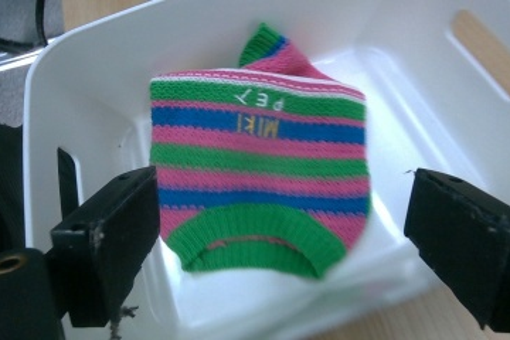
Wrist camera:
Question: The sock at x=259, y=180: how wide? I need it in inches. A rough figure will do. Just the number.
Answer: 6

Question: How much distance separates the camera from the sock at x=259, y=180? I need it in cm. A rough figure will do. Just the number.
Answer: 23

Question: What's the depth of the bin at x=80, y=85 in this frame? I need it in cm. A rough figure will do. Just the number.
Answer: 21

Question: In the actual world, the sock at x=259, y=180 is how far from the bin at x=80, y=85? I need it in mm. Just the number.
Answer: 143

